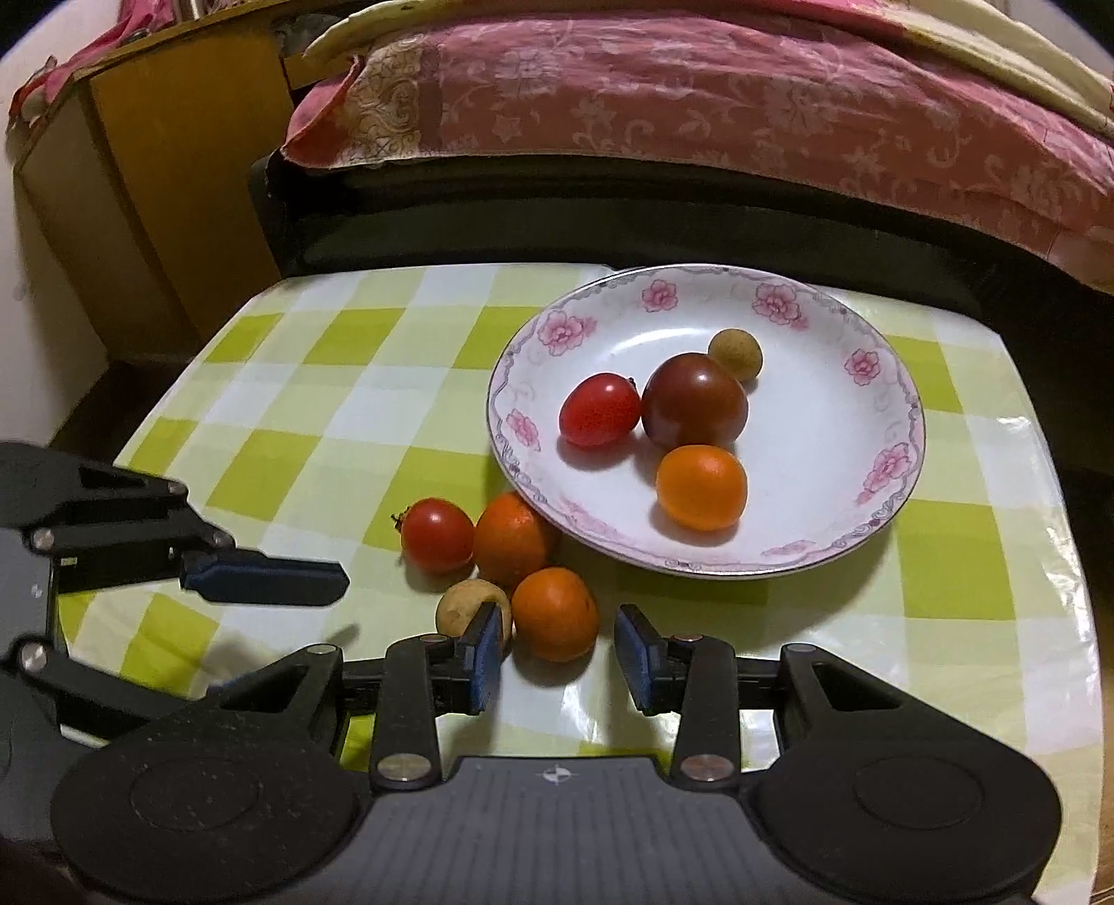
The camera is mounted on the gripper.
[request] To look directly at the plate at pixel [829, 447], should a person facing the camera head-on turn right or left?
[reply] left
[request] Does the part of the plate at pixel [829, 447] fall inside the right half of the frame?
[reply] yes
